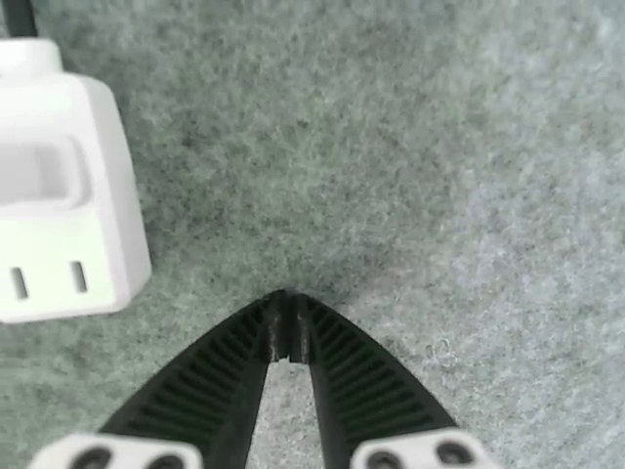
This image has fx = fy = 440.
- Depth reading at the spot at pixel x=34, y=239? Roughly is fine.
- about 10 cm
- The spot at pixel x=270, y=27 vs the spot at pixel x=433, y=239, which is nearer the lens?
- the spot at pixel x=270, y=27
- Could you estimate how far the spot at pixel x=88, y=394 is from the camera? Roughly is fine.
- about 14 cm
